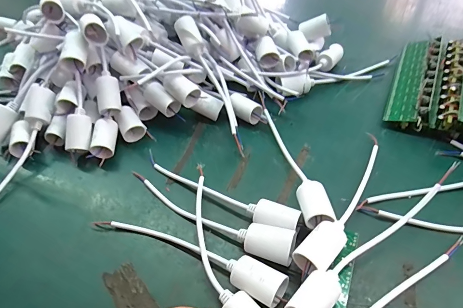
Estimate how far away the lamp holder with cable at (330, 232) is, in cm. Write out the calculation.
Opposite edges: (378, 144), (300, 269)
Physical size ≈ 14.9 cm
Apparent size = √((378 − 300)² + (269 − 144)²) = 147 px
Focal length ≈ 330 px
Depth = focal length × physical size / apparent size = 330 × 14.9 / 147 = 33.4 cm
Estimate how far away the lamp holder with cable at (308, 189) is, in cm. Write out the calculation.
Opposite edges: (262, 95), (312, 229)
Physical size ≈ 16.3 cm
Apparent size = √((312 − 262)² + (229 − 95)²) = 143 px
Depth = focal length × physical size / apparent size = 330 × 16.3 / 143 = 37.6 cm
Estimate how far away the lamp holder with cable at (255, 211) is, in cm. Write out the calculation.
Opposite edges: (153, 166), (297, 224)
Physical size ≈ 16.8 cm
Apparent size = √((297 − 153)² + (224 − 166)²) = 155 px
Depth = focal length × physical size / apparent size = 330 × 16.8 / 155 = 35.8 cm
